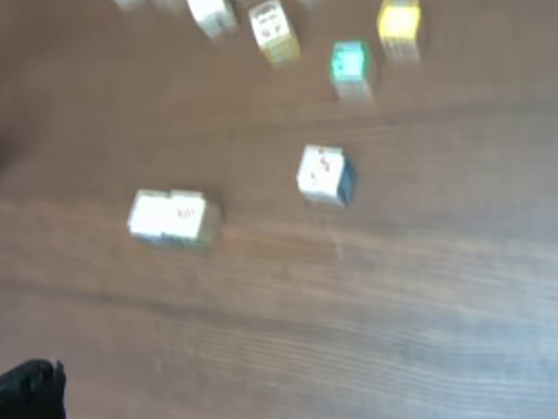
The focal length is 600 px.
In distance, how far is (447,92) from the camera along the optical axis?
0.453 meters

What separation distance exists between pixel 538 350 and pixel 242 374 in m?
0.208

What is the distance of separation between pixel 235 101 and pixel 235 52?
5.4 centimetres

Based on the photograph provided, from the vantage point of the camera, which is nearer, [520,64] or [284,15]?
[520,64]

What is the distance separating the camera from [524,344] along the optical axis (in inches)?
14.50

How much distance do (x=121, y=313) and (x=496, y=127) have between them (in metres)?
0.329

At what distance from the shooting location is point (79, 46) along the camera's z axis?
642 millimetres

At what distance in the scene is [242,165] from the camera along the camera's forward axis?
0.507 meters

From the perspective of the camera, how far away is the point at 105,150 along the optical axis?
1.887 ft

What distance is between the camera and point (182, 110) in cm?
55.6

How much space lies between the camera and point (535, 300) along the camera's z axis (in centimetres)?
37.5

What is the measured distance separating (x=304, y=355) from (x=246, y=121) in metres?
0.207

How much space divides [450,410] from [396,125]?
0.216 meters

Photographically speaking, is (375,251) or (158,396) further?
(158,396)

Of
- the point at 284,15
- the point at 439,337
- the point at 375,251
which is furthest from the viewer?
the point at 284,15

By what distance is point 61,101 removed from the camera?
62.2 cm

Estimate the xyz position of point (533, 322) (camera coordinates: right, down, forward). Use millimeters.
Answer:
(166, 75, 370)

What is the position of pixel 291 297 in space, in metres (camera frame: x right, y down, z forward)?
(0.012, 0.064, 0.448)

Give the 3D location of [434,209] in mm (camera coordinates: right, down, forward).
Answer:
(115, 0, 425)

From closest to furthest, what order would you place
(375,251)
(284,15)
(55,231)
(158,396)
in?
1. (375,251)
2. (158,396)
3. (284,15)
4. (55,231)

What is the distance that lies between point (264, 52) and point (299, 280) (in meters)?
0.203

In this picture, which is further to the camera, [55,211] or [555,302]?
[55,211]

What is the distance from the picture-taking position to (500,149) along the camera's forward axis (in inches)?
16.51
